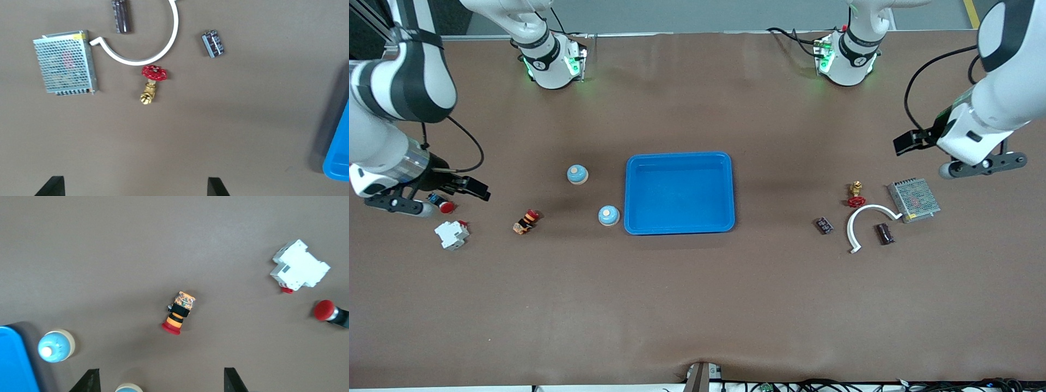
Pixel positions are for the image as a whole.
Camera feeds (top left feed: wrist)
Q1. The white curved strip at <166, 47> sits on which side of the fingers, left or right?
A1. right

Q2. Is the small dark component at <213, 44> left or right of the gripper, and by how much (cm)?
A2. right by 12.6 centimetres

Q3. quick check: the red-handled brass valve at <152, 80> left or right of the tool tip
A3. right

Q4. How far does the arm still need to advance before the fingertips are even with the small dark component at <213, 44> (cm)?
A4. 30.4 centimetres

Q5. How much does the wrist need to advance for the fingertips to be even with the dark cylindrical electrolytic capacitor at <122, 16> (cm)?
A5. 30.9 centimetres

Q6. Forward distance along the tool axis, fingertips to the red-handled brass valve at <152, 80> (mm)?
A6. 327 millimetres

